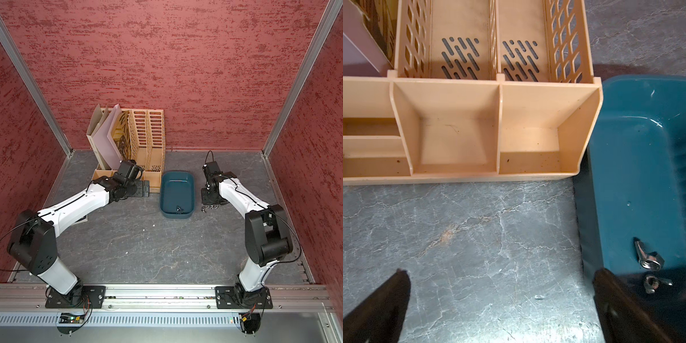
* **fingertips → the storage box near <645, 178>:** 0.25 metres
